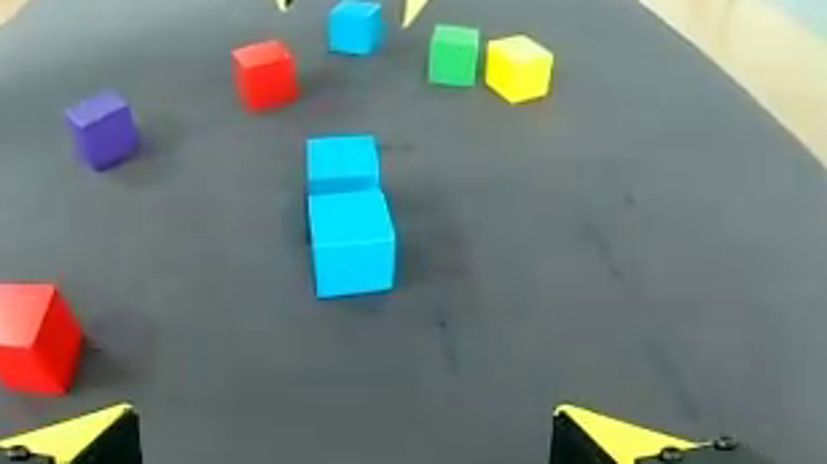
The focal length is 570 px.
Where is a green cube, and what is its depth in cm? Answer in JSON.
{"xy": [452, 54], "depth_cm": 34.7}
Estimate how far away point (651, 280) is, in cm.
22.7
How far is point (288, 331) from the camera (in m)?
0.211
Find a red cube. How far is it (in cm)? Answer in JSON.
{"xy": [30, 331], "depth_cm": 17.0}
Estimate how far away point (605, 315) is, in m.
0.214
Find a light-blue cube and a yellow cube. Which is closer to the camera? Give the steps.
Light-blue cube: pixel (353, 229), depth ≈ 21.3 cm
Yellow cube: pixel (519, 63), depth ≈ 32.7 cm
Depths: 21.3 < 32.7
Closer: light-blue cube
